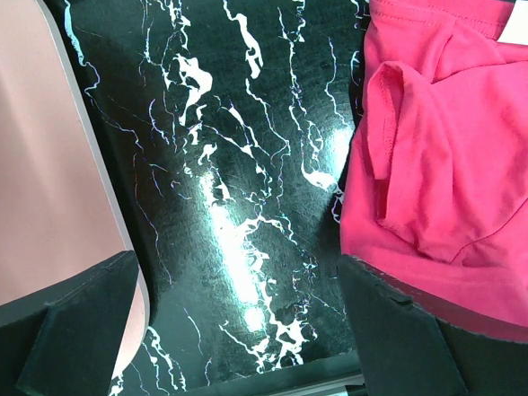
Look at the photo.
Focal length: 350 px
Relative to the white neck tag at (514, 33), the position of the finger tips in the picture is lower.
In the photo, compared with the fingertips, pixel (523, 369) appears lower.
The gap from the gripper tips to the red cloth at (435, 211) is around 209 mm.
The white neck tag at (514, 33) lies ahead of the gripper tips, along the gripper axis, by 195 mm.
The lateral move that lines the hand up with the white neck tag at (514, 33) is 207 mm to the right.
